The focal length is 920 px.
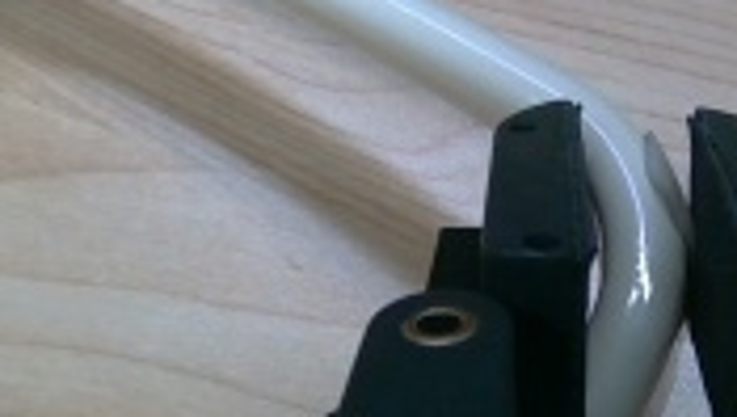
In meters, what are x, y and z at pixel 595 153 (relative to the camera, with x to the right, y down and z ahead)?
(0.024, -0.006, 0.095)

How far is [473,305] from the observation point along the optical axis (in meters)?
0.073

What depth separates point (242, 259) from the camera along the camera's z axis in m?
0.155

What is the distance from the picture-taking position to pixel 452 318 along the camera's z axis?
0.072 meters

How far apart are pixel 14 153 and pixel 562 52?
97mm

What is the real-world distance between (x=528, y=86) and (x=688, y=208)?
2.5cm

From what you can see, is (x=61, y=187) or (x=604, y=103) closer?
(x=604, y=103)

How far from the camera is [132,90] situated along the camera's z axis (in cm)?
17.3

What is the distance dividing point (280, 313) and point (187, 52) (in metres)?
0.055

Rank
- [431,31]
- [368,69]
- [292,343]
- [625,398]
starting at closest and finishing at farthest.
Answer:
[625,398]
[431,31]
[292,343]
[368,69]

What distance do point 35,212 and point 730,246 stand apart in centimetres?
12.2

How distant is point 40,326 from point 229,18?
63 millimetres

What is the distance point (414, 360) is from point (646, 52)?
11.3cm

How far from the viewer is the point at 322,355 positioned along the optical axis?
14.6 cm

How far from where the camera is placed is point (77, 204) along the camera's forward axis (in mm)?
164

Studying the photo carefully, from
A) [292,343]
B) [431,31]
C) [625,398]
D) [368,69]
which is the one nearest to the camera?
[625,398]

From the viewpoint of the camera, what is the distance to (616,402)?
0.084 meters

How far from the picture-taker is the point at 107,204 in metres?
0.163

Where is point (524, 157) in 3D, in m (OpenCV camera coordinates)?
(0.015, -0.005, 0.088)

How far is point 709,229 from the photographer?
85mm

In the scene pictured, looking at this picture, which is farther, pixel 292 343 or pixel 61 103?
pixel 61 103

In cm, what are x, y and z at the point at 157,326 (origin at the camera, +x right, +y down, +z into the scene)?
(-3.1, 1.8, 15.3)

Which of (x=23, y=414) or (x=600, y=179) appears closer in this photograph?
(x=600, y=179)
